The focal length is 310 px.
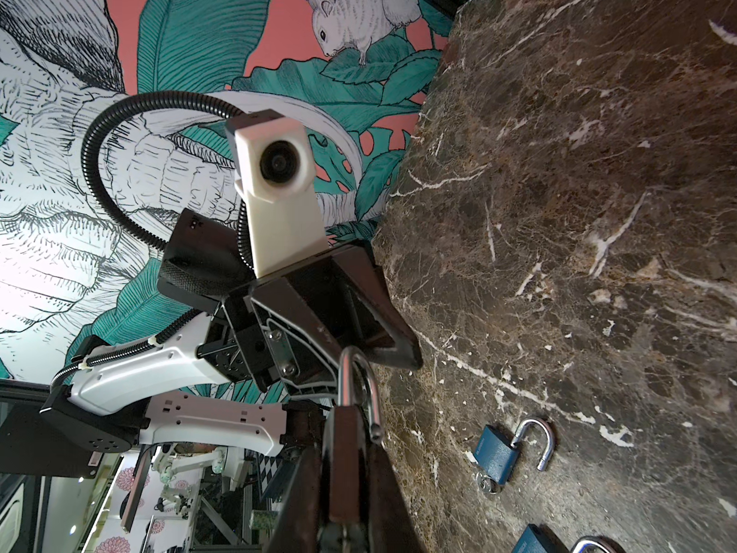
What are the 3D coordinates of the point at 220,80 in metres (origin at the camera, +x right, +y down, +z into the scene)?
(-0.283, -0.348, 0.577)

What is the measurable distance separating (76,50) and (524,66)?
2.313ft

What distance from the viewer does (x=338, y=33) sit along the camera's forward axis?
62.6cm

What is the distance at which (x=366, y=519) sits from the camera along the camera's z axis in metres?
0.06

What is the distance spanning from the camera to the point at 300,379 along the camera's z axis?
16.7cm

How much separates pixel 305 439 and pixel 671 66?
554 mm

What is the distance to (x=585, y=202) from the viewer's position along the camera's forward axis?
12.26 inches

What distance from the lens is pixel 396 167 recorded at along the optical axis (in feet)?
2.44

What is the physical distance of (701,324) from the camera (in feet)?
0.73

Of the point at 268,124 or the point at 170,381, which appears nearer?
the point at 268,124

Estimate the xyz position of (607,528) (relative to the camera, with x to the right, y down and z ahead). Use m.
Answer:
(0.169, 0.168, 0.231)

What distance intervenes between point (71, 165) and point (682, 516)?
0.88 meters

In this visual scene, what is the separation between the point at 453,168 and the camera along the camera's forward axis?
510 millimetres

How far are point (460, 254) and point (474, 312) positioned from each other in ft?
0.28

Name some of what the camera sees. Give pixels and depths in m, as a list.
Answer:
- small silver key [487,484]: 0.311 m
- dark brown padlock [346,473]: 0.073 m
- blue padlock [494,452]: 0.306 m

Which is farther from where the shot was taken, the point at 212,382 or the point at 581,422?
the point at 212,382

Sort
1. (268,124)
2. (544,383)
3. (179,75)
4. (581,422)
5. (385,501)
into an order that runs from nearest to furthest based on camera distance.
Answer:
1. (385,501)
2. (268,124)
3. (581,422)
4. (544,383)
5. (179,75)

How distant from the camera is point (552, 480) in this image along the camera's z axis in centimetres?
26.9
